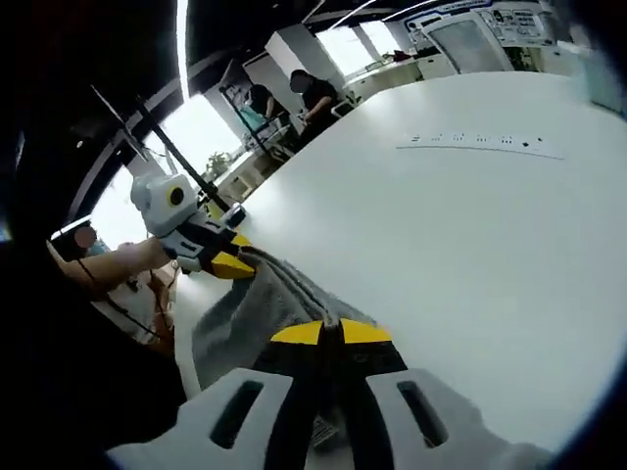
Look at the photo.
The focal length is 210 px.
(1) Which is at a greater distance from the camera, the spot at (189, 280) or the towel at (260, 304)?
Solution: The spot at (189, 280) is deeper.
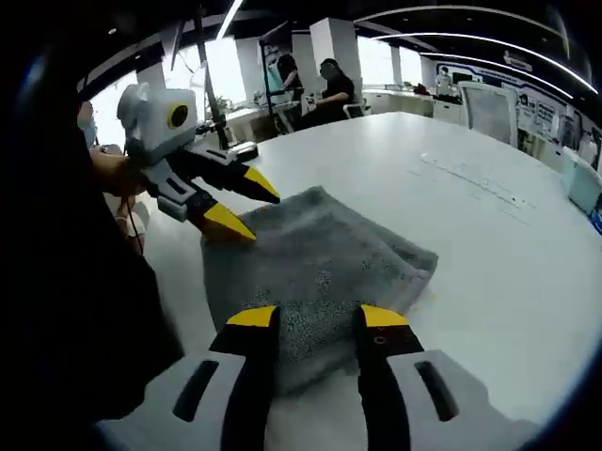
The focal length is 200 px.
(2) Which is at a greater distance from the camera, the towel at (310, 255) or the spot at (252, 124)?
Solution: The spot at (252, 124) is deeper.
